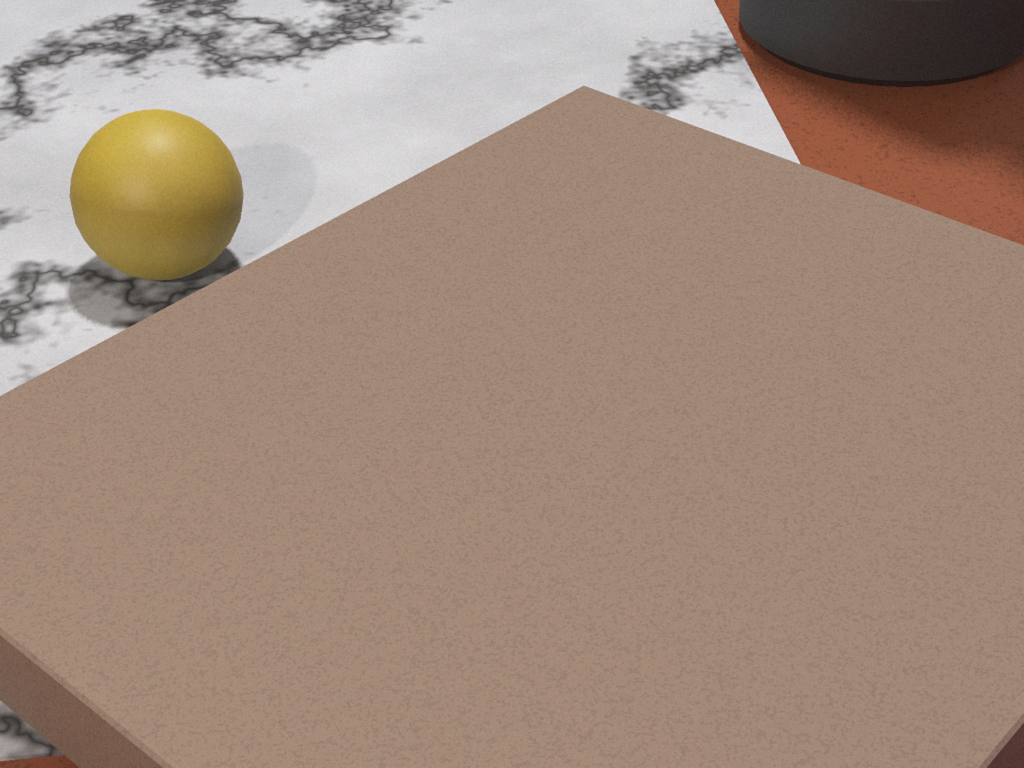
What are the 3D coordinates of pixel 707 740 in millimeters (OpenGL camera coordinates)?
(33, -60, -269)

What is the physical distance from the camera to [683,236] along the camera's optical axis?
1.314 ft

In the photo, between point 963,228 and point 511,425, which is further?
point 963,228

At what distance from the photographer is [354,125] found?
0.506m

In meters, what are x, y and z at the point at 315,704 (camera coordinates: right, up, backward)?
(-0.034, -0.055, -0.277)

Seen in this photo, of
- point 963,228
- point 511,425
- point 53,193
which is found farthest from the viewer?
point 53,193

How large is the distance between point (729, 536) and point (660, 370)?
56 mm

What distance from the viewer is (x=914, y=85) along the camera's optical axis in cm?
52.2

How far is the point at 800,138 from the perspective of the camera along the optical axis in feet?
1.626

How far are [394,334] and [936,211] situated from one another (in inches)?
6.98

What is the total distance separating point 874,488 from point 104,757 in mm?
155

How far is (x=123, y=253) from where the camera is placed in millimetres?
412

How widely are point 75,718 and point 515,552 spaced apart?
0.085 meters

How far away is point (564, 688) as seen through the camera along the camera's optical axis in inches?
10.99

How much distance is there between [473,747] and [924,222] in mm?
201

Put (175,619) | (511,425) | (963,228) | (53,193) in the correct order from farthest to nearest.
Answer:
(53,193), (963,228), (511,425), (175,619)

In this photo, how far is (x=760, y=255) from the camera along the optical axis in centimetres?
39.3

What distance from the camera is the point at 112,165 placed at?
1.330 ft

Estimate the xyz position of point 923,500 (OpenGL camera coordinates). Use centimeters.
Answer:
(8.1, -2.3, -31.8)

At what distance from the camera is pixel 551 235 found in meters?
0.402

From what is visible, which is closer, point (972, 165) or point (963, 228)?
point (963, 228)
